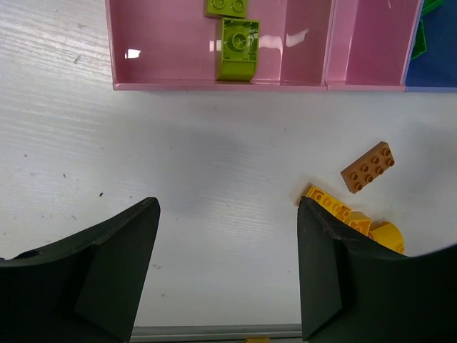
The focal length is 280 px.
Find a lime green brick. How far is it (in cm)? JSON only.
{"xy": [238, 33], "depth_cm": 22.8}
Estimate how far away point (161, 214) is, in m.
0.284
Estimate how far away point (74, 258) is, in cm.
7.9
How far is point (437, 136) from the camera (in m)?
0.354
